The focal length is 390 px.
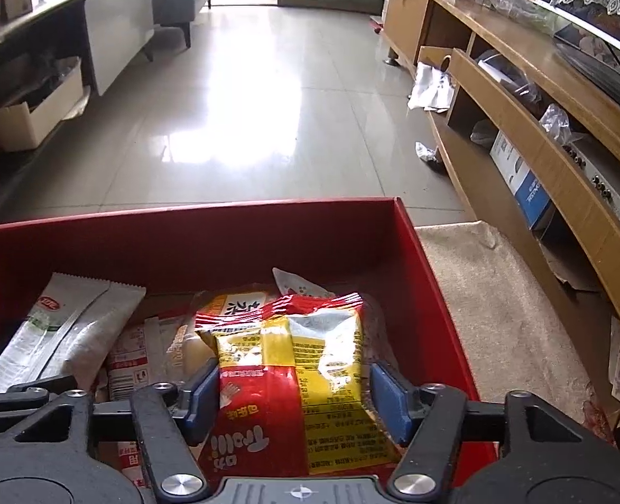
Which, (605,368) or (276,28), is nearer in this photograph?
(605,368)

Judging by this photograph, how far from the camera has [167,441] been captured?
0.07 m

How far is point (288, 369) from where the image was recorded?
13.3cm

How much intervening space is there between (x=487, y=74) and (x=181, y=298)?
59.8cm

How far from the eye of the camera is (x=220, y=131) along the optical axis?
90.2cm

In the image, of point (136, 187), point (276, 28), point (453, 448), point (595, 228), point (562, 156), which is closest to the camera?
point (453, 448)

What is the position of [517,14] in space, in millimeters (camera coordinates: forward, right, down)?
(728, 498, -580)

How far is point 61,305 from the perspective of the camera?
0.19m

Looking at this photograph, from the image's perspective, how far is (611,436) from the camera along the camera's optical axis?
0.20 m

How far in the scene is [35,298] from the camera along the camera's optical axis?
0.730 ft

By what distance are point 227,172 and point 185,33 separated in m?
0.92

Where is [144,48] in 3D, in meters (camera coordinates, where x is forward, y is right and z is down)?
(1.252, -0.611, -0.775)

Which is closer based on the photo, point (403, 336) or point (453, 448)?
point (453, 448)

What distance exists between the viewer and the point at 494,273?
0.929ft

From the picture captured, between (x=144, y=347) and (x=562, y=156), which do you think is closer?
(x=144, y=347)

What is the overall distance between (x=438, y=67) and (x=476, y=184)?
433mm

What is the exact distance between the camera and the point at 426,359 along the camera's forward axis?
0.612 feet

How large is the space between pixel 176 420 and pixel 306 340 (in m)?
0.07

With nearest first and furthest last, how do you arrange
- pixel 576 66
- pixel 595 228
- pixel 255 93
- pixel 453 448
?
pixel 453 448, pixel 595 228, pixel 576 66, pixel 255 93

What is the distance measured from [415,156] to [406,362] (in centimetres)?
78.1

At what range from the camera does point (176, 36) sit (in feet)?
4.74

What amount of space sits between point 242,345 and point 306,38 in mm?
1690

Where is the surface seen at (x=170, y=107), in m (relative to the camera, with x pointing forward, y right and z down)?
(0.980, -0.375, -0.399)
